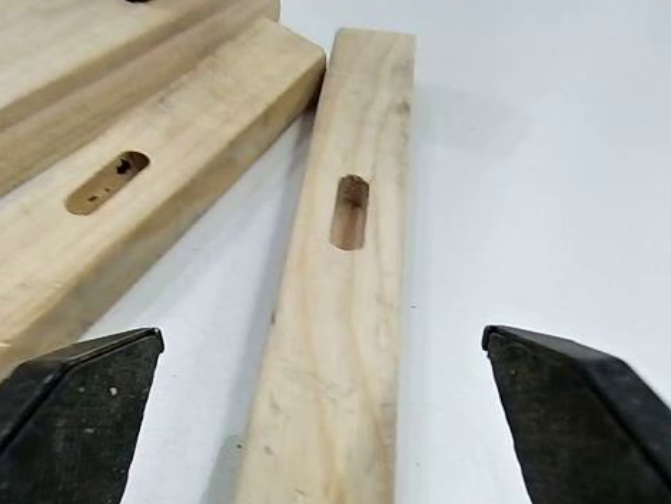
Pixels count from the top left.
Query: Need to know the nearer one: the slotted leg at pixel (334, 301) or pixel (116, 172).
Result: I'd say the slotted leg at pixel (334, 301).
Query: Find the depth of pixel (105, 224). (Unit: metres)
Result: It's roughly 0.132 metres from the lens.
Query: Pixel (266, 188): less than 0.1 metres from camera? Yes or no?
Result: no
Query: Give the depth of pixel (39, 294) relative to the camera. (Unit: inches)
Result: The camera is 4.5 inches from pixel (39, 294).
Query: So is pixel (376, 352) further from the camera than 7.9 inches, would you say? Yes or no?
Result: no
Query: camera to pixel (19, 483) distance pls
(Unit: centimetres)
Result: The camera is 5.2 centimetres from pixel (19, 483).
